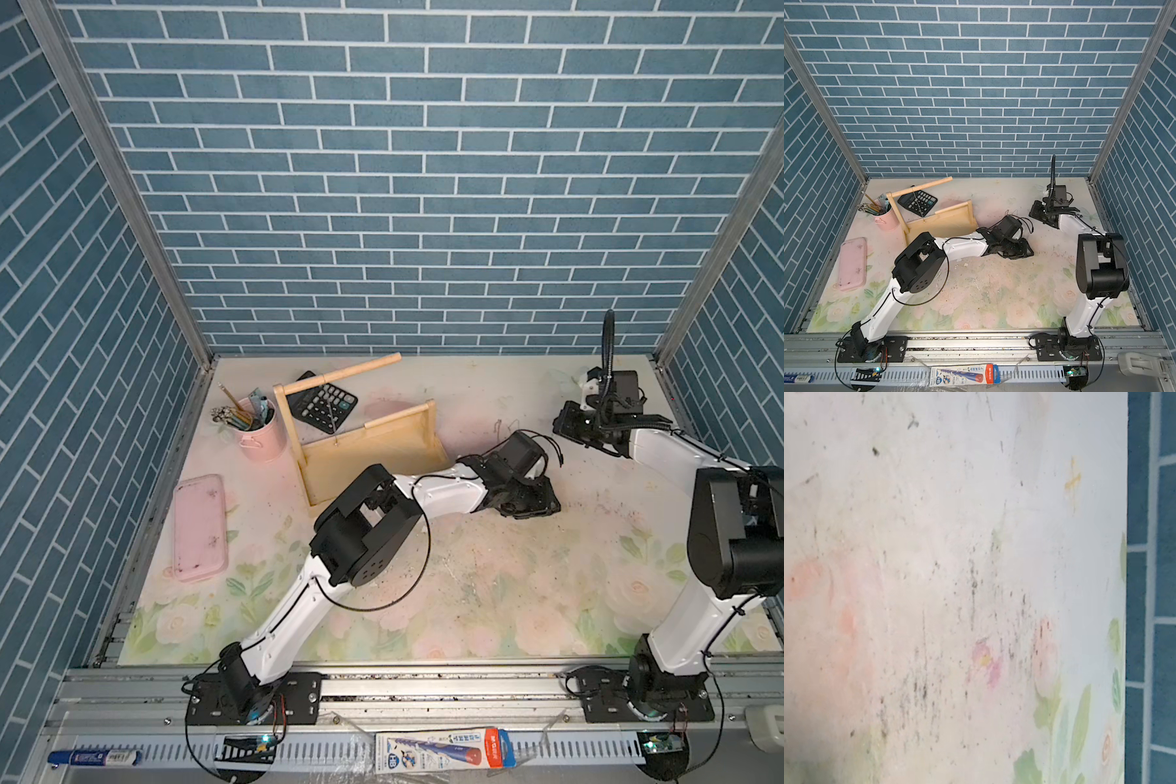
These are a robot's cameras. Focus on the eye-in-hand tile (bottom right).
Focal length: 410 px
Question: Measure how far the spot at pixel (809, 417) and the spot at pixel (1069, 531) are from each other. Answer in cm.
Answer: 18.3

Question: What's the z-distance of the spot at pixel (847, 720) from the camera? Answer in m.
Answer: 0.103

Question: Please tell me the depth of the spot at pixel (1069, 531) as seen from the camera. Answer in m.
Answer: 0.256

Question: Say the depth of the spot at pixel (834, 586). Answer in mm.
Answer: 100

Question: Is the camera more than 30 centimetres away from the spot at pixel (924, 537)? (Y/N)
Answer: N.

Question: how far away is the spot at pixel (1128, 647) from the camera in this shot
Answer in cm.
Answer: 45.1

